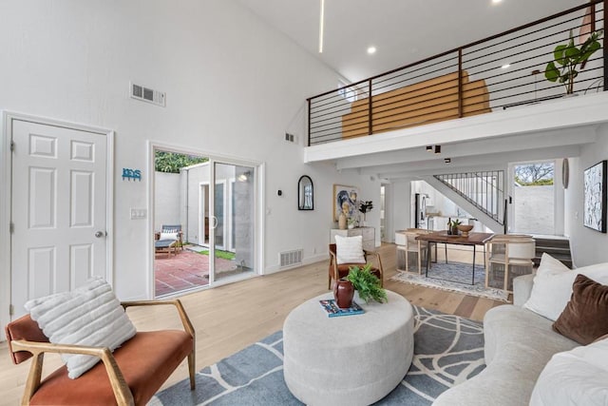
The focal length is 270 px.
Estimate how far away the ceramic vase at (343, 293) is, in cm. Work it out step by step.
Endpoints: (344, 278), (344, 309)
True size ≈ 26.3 cm
Size in pixels = 309 - 278 = 31 px
Distance = focal length · true size / size in pixels = 270 · 26.3 / 31 = 229.1 cm
